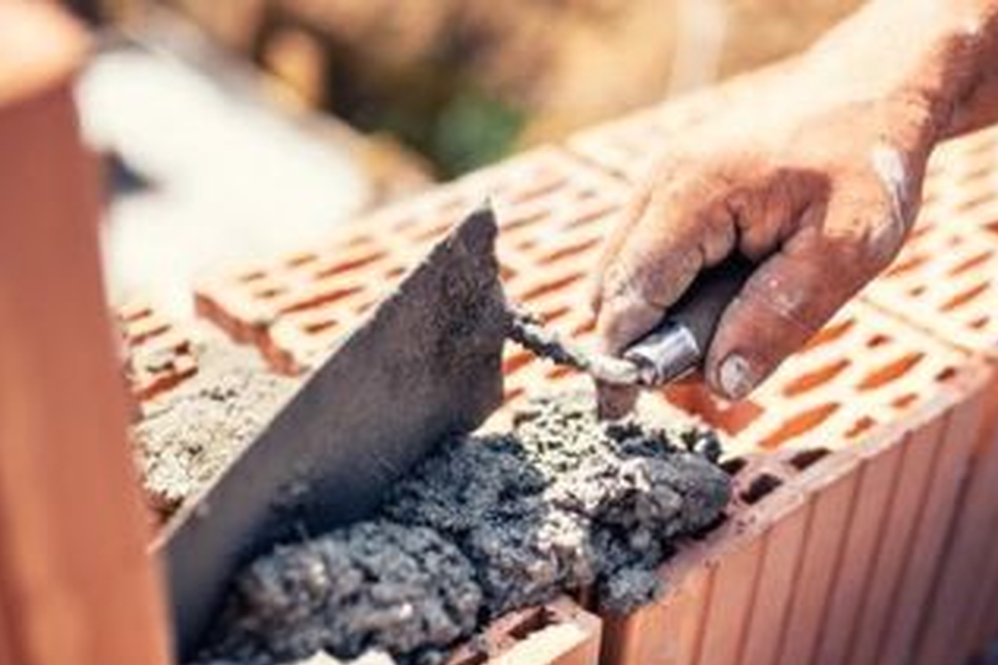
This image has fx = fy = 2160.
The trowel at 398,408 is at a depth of 854 millimetres.
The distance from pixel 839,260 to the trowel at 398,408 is 219 millimetres.
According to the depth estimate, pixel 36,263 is 639 millimetres from the camera.
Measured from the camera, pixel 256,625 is 791 millimetres away.
